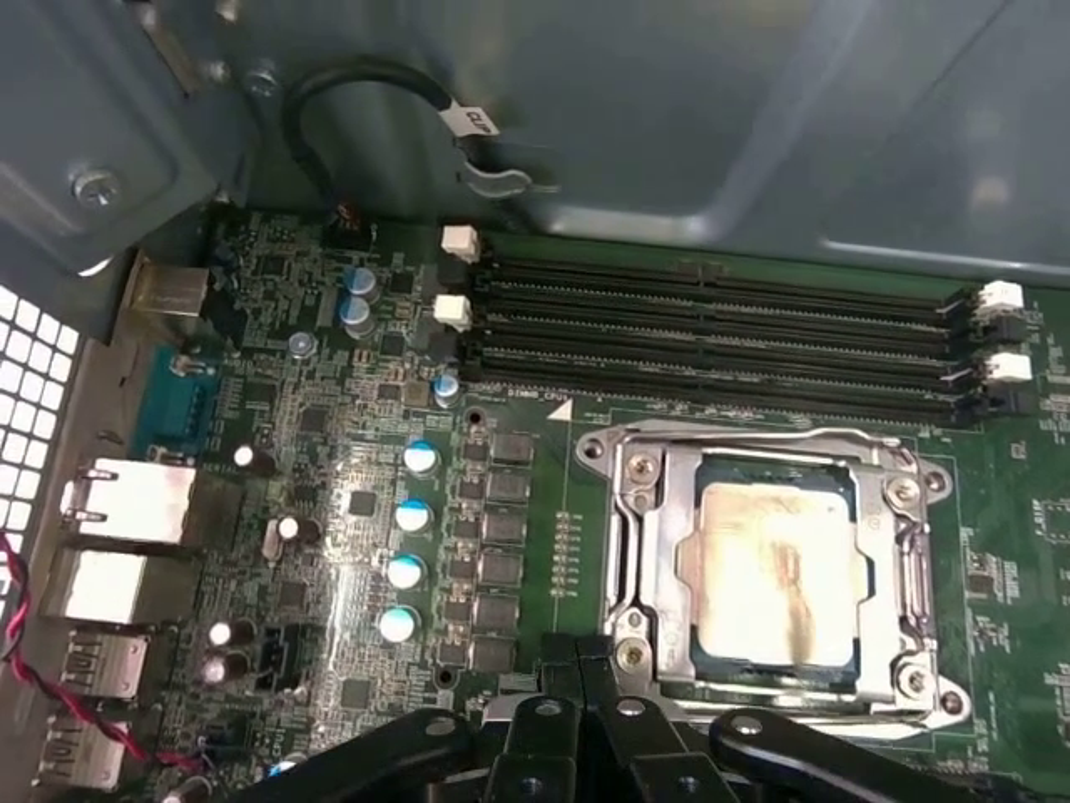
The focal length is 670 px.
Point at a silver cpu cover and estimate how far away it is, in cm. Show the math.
Pixel: (771, 584)
Edge pixels: (607, 572), (931, 586)
Span in the image = √((931 − 607)² + (586 − 572)²) = 324 px
Real span ≈ 8.2 cm
Depth = focal length × real span ÷ span in the image = 670 × 8.2 ÷ 324 = 17.0 cm
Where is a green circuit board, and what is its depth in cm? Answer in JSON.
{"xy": [336, 414], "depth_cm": 17.8}
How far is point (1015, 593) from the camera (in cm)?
17.3
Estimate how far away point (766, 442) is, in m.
0.178
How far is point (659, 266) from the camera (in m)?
0.192
